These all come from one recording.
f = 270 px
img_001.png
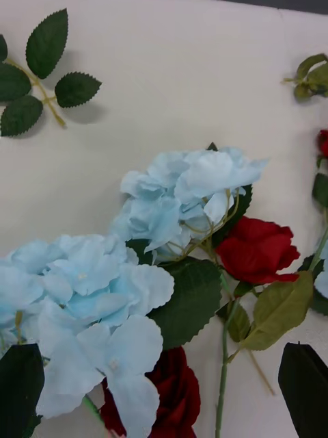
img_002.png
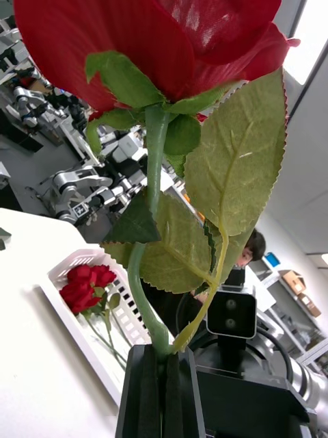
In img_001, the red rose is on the right.
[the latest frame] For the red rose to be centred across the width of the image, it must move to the right.
